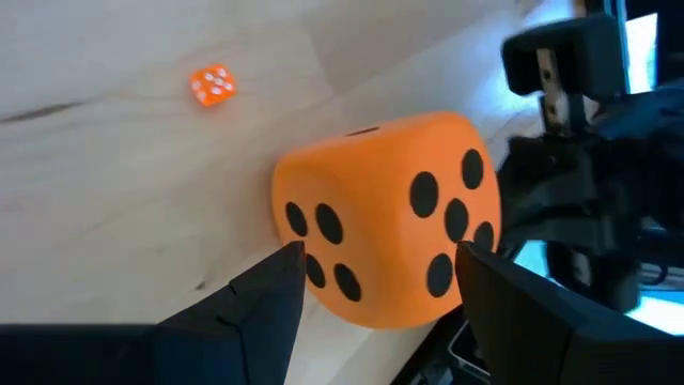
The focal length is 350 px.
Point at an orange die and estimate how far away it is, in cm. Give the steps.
Position in the image: (212, 81)
Endpoints: (193, 91), (233, 78)
Span in the image = sqrt((233 - 193)^2 + (91 - 78)^2) = 42 px
Physical span ≈ 2.0 cm
Depth = focal length * physical span / span in the image = 350 * 2.0 / 42 = 16.7 cm
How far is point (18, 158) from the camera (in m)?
0.118
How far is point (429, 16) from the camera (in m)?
0.260
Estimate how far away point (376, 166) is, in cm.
13.0
